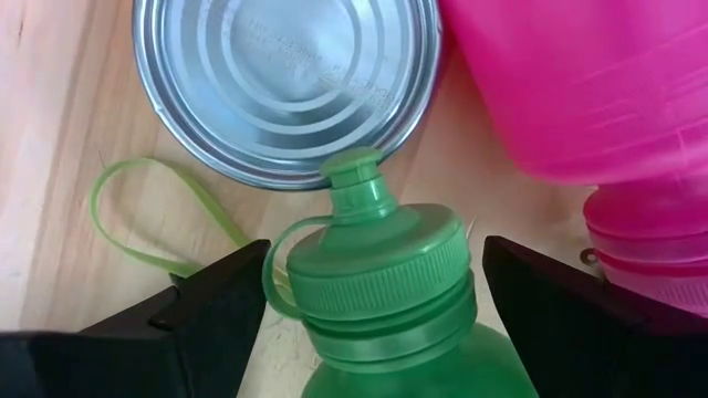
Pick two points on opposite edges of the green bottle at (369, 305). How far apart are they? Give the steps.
Physical span ≈ 4.7 cm
Edges: (308, 333), (470, 261)
Span in pixels = √((470 - 308)² + (333 - 261)²) = 177 px
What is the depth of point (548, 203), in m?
0.139
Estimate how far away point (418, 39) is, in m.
0.099
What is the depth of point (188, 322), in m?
0.062
